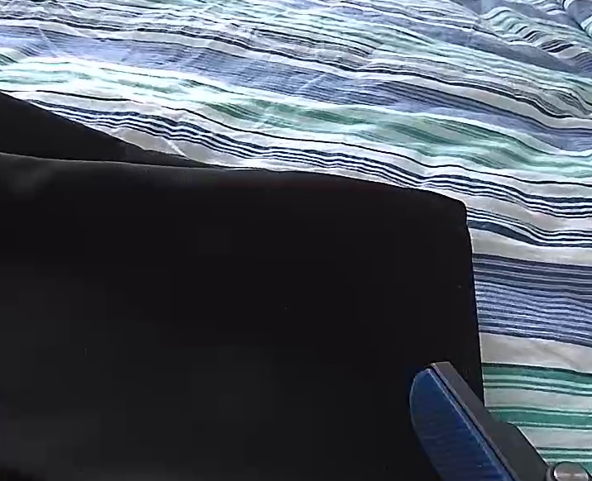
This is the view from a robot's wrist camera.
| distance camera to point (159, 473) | 5 inches. |
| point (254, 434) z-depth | 6 inches. |
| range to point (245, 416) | 6 inches. |
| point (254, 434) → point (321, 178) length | 4 inches. |
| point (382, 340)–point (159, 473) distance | 3 inches. |
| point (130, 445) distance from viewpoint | 5 inches. |
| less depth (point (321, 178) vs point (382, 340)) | Point (382, 340). |
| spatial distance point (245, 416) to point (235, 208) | 3 inches. |
